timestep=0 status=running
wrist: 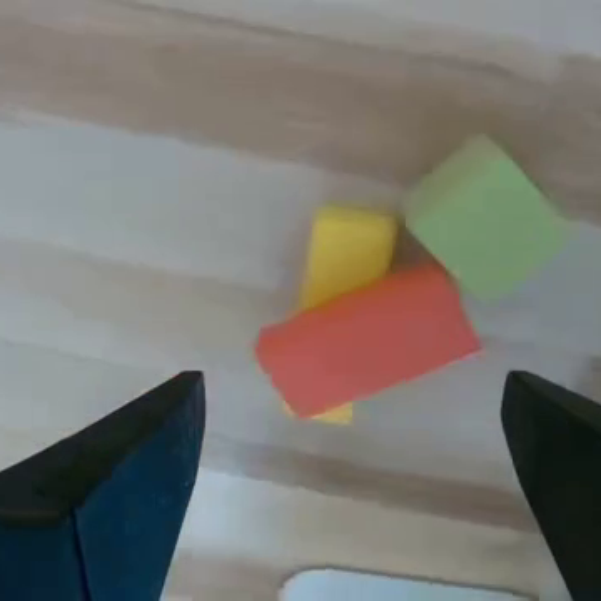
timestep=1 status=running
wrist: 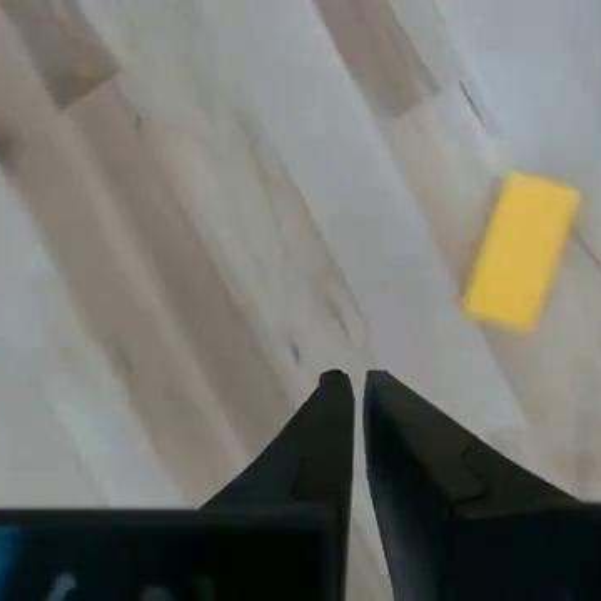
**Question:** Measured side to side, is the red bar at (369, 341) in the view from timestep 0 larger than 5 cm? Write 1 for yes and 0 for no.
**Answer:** 0

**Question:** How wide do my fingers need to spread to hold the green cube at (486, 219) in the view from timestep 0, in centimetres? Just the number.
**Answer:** 4.0

